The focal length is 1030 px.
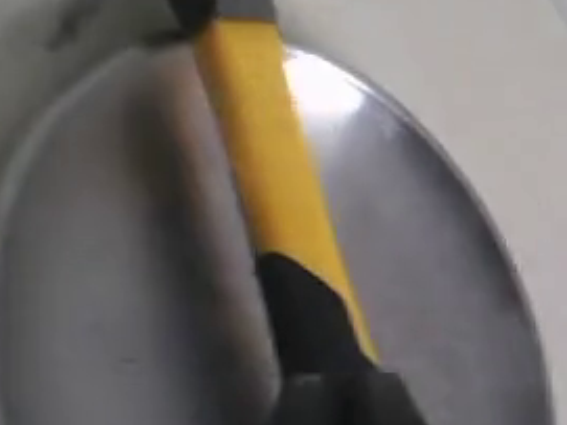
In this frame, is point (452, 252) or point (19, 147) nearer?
point (19, 147)

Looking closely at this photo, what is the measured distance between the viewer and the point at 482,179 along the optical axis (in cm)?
42.3

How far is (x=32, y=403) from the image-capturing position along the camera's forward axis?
10.03 inches

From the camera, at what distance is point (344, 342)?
0.261 meters

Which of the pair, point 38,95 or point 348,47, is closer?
point 38,95

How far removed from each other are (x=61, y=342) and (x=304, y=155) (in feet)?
0.264

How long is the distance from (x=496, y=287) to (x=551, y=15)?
0.173m

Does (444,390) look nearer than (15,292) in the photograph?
No

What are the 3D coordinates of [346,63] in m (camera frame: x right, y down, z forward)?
(0.024, -0.056, 0.386)

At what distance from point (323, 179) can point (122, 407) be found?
0.111 metres

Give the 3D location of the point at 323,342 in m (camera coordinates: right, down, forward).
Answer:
(0.010, 0.032, 0.259)

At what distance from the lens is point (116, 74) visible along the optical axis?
0.294m

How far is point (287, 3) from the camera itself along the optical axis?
373 mm

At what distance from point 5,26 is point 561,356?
0.841 feet

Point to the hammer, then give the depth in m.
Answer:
[262, 153], 0.277 m

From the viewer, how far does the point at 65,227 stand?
275 millimetres

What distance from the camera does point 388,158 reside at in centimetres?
36.9

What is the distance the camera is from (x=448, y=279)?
1.210 ft

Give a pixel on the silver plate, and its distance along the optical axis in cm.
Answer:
[109, 329], 27.6 cm
